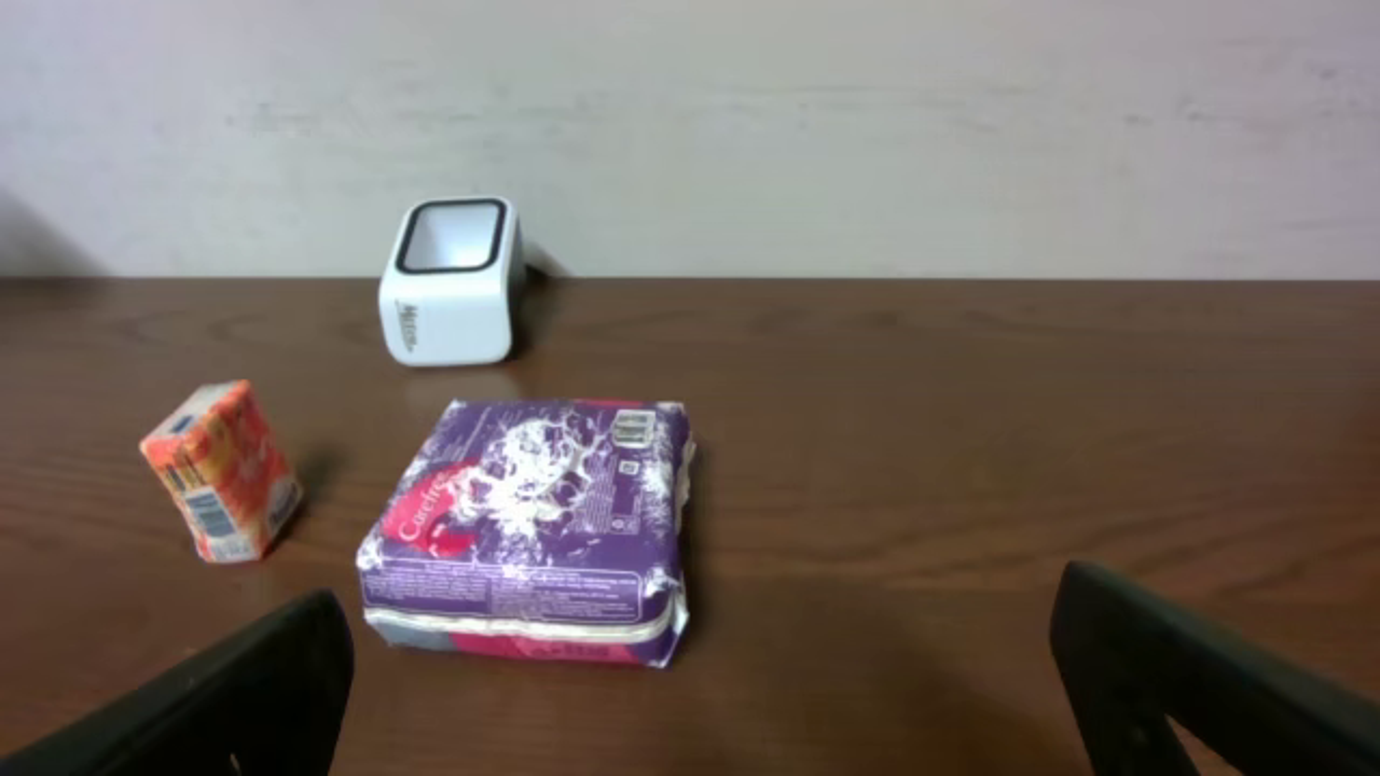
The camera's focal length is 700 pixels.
Which horizontal direction does the white scanner take toward the orange box near <212, 453> in this image, right or left?
left
Down or up in the picture: which way must the white scanner go to end up at the orange box near <212, 453>?
down
The orange box near <212, 453> is fixed. To meet it, should the white scanner go farther from the camera or closer to the camera? Reply with one of those two words.
closer
